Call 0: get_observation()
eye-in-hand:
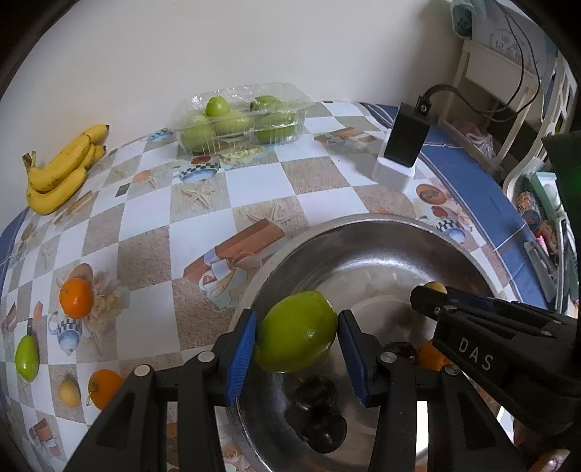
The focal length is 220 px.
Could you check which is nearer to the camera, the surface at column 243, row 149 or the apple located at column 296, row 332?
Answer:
The apple located at column 296, row 332.
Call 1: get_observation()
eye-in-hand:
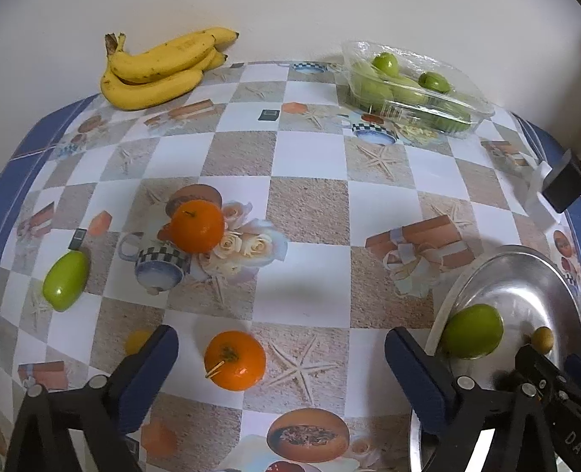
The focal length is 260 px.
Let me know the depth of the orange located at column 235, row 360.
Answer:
~12.4 cm.
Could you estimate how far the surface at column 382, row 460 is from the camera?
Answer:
~11.5 cm.
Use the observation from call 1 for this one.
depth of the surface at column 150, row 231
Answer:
~19.8 cm.
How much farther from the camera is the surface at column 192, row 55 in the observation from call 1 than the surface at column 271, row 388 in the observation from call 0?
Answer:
13.6 cm.
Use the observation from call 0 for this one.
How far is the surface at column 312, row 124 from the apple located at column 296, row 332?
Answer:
~32.2 cm.
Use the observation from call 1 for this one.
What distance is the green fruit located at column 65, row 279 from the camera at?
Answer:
~14.9 cm.
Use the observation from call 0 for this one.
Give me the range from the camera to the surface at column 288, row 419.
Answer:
~11.8 cm.
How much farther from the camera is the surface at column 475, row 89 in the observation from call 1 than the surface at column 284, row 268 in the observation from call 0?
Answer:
9.2 cm.
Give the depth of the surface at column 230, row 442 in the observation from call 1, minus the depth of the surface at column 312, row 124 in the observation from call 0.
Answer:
-18.5 cm.
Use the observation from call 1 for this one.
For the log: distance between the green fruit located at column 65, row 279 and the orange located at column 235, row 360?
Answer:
~15.9 cm.
